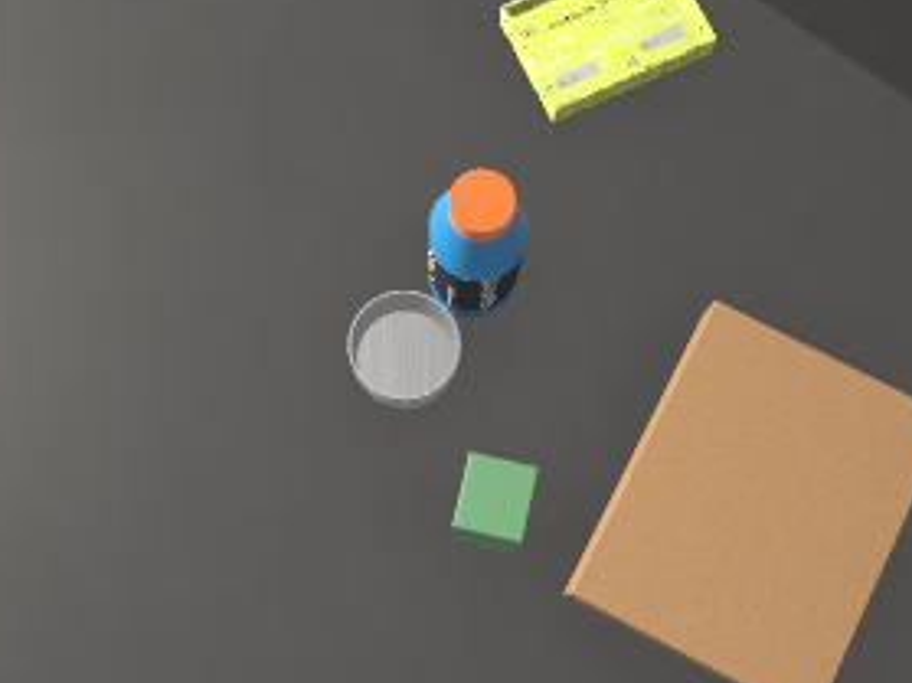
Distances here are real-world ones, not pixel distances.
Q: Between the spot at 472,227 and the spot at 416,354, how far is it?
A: 11.8 cm
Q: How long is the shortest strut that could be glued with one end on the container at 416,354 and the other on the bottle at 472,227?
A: 0.6 cm
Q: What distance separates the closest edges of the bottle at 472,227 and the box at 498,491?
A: 8.5 cm
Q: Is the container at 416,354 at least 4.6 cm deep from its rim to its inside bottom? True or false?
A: false
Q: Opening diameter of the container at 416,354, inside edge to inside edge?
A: 5.5 cm
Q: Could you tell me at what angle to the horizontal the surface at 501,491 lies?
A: 0 deg
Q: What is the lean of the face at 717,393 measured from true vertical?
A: 90 deg
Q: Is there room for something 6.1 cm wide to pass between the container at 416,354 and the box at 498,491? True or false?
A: false
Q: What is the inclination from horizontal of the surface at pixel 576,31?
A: 0 deg
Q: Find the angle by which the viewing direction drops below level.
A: 76 deg
